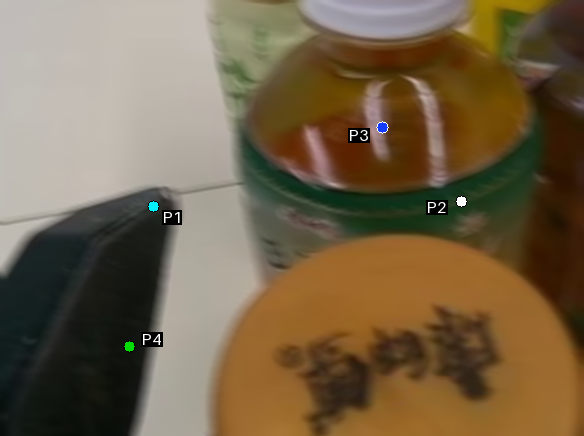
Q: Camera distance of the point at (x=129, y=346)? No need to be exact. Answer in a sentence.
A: Judging by eye, the point at (x=129, y=346) is 8cm from the camera.
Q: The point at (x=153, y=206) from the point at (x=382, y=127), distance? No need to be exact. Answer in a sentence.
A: Measured in 3D, the distance from the point at (x=153, y=206) to the point at (x=382, y=127) is 5cm.
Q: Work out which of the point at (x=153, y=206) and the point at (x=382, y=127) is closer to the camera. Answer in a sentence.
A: Depth-wise, of the point at (x=153, y=206) and the point at (x=382, y=127), the nearer is the point at (x=153, y=206).
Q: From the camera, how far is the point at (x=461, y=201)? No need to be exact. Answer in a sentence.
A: The distance between the lens and the point at (x=461, y=201) is 13cm.
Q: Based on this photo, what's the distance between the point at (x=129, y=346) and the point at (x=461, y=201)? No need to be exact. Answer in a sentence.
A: From the point at (x=129, y=346) to the point at (x=461, y=201) it is 7cm.
